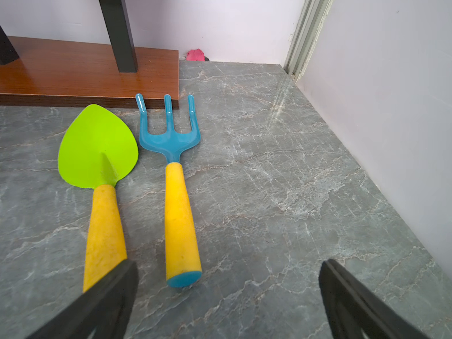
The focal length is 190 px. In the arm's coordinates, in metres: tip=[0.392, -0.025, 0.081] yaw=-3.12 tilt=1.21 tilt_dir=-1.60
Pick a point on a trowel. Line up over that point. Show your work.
Trowel: at (98, 149)
Going straight down, the gripper lands at: (213, 301)
Error right in the image ≈ -0.131 m
Error up in the image ≈ 0.122 m
Image right, in the arm's axes = (cos(yaw), sin(yaw)) = (cos(-3.12), sin(-3.12)) = (-1.000, -0.022)
Image up, in the arm's axes = (-sin(yaw), cos(yaw)) = (0.022, -1.000)
Move = error right × image right + error up × image up = -0.131 × (-1.000, -0.022) + 0.122 × (0.022, -1.000) = (0.134, -0.119) m
New position = tip + move = (0.392, -0.025) + (0.134, -0.119) = (0.526, -0.144) m
Length of the move = √(0.134² + (-0.119)²) = 0.179 m
Lined up already (within 0.02 m)? 0.179 ≥ 0.02, so no
